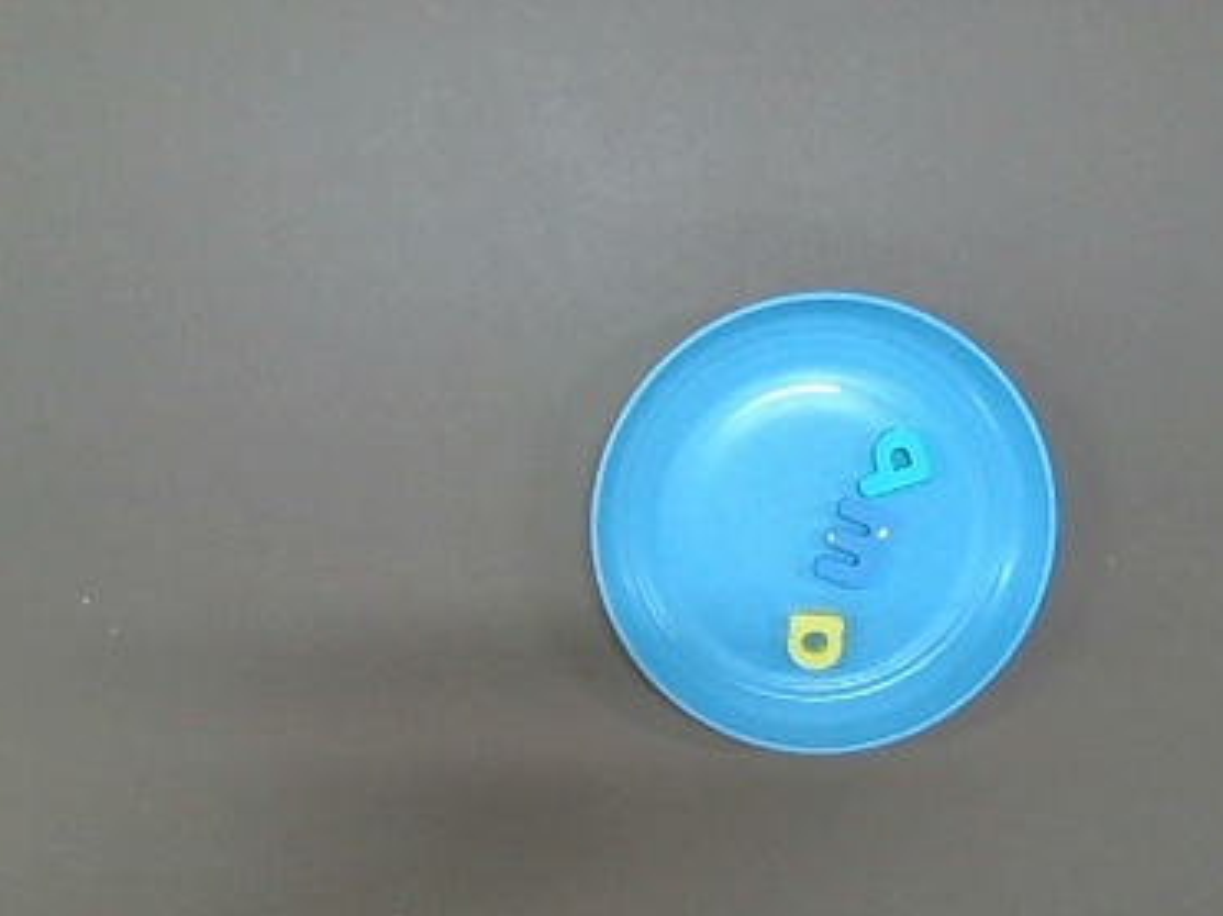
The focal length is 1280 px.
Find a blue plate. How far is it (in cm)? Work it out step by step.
Location: (822, 495)
Endpoints: (720, 730), (927, 317)
Size in the image = √((927 - 720)² + (730 - 317)²) = 462 px
Actual size ≈ 19.7 cm
Depth = focal length · actual size / size in the image = 1280 · 19.7 / 462 = 54.6 cm
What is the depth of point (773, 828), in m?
0.579
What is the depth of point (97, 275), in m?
0.557
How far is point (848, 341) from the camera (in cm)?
54.5
